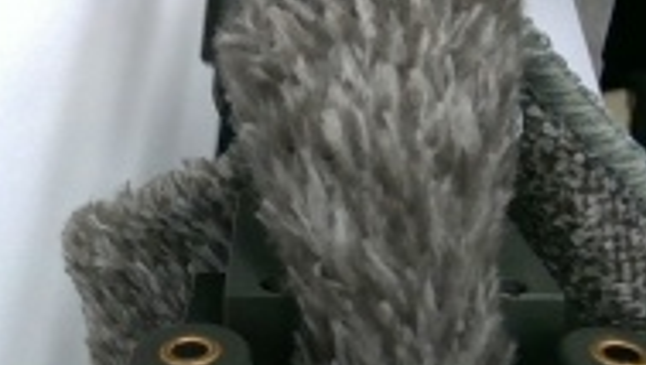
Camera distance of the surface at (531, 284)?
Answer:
8.4 centimeters
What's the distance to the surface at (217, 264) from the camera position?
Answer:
11.7 centimeters
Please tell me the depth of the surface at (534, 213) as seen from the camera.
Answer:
12.3 centimeters
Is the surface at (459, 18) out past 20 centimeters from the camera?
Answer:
no
